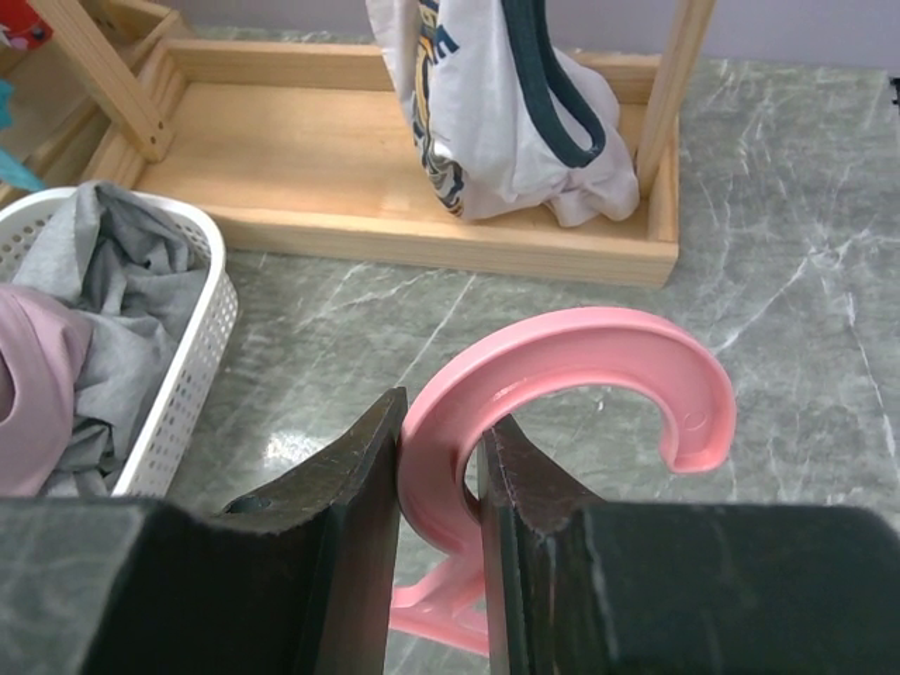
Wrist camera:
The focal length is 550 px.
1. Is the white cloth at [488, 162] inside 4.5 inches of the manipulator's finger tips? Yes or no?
no
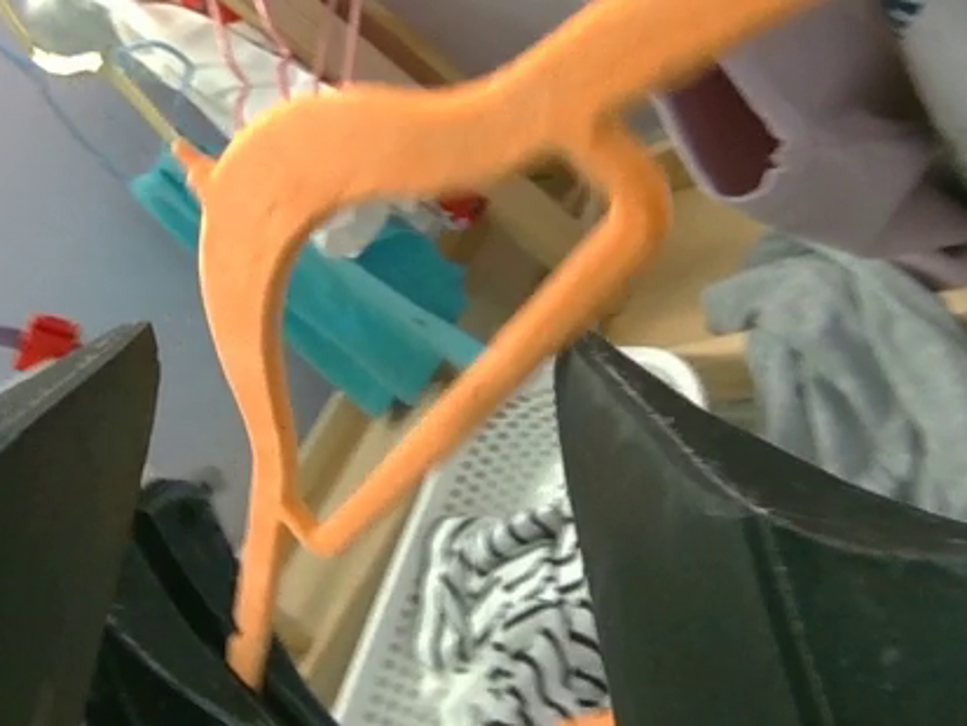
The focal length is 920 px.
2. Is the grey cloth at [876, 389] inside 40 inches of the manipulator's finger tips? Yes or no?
yes
